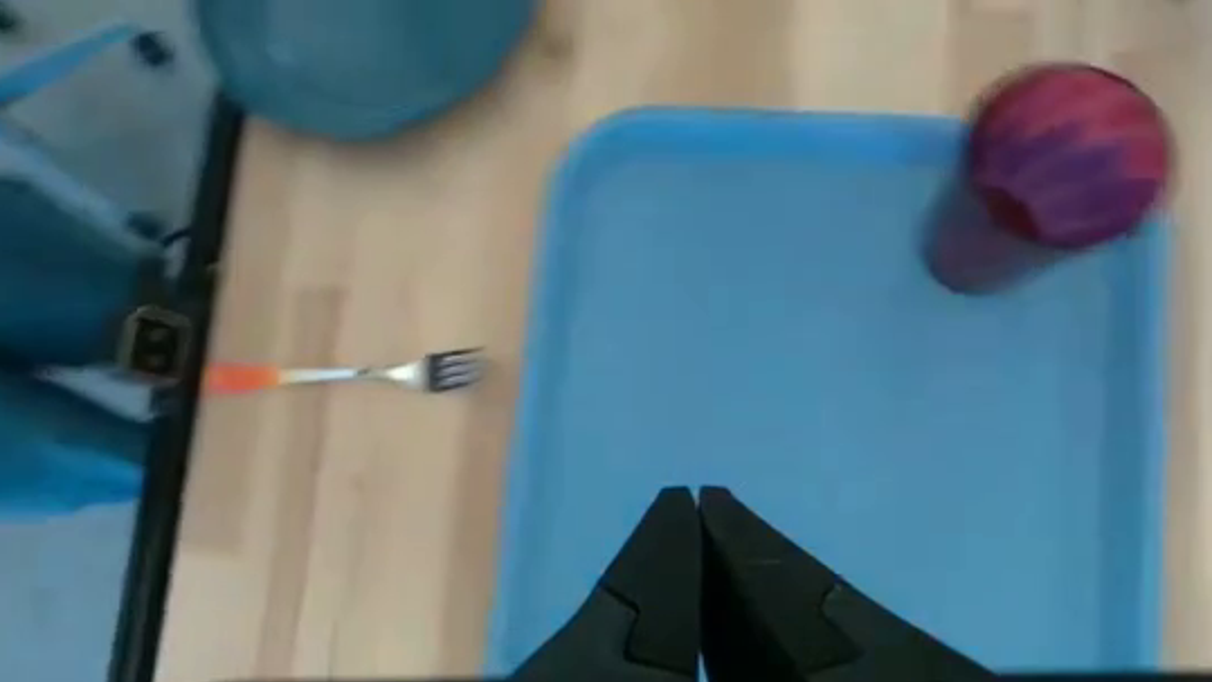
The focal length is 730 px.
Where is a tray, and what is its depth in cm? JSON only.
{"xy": [925, 422], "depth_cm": 41.9}
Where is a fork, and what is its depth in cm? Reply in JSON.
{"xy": [446, 370], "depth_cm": 45.9}
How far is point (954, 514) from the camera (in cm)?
41.0
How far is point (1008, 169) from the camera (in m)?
0.311
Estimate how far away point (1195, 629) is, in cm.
38.7
